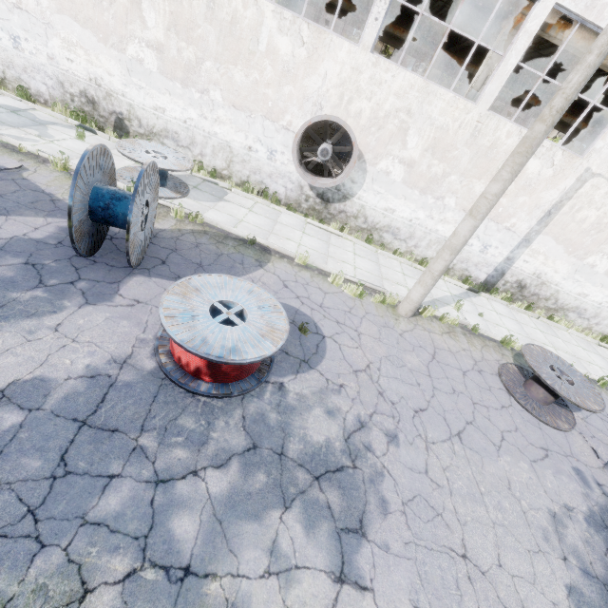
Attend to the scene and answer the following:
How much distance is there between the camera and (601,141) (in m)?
9.66

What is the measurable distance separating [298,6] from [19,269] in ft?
305

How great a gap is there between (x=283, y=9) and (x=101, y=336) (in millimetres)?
10396

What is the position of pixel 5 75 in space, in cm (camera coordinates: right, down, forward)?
(-1047, -800, 1065)

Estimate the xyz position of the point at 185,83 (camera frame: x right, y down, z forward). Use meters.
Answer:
(-3.94, -7.36, 10.13)

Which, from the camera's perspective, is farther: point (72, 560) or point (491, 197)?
point (491, 197)

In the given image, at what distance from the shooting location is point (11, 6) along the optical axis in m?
9.53

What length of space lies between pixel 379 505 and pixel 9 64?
55.6ft

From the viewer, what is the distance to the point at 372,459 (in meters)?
4.92

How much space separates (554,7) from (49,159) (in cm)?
1405

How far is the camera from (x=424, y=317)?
9.24m

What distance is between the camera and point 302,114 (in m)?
10.2

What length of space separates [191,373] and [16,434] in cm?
205

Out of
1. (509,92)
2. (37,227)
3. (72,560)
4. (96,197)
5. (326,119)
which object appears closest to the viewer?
(72,560)

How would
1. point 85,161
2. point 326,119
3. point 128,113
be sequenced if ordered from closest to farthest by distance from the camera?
1. point 85,161
2. point 326,119
3. point 128,113

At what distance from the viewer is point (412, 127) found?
33.0 ft

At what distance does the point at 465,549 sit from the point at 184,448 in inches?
167

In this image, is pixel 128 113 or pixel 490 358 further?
pixel 128 113

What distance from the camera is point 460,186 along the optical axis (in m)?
10.9

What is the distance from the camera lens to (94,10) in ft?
30.7

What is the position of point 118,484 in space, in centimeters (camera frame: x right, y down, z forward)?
(-213, 207, 348)

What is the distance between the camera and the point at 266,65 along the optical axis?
960 cm

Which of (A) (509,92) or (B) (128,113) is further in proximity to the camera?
(A) (509,92)
